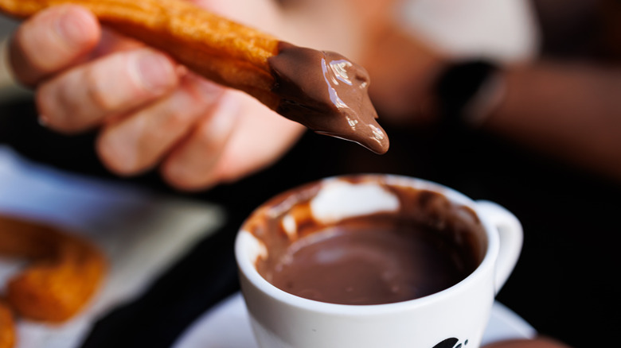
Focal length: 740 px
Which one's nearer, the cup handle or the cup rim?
The cup rim.
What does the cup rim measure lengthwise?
8.0 centimetres.
